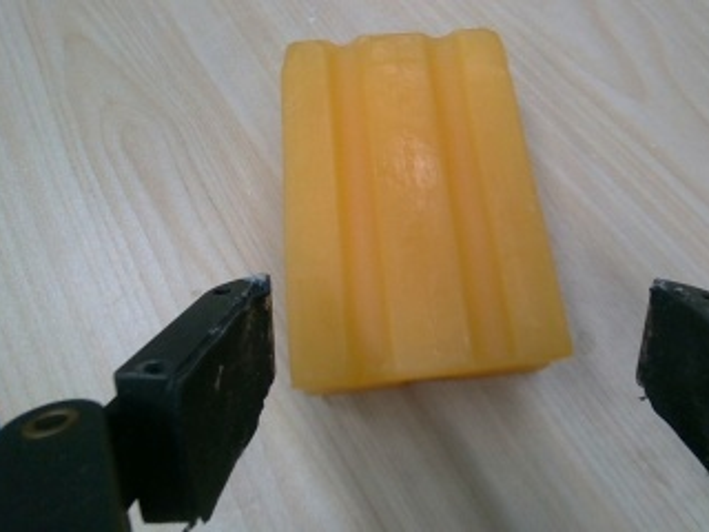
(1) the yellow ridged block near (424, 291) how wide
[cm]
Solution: 6.9
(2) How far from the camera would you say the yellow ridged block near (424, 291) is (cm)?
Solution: 12.5
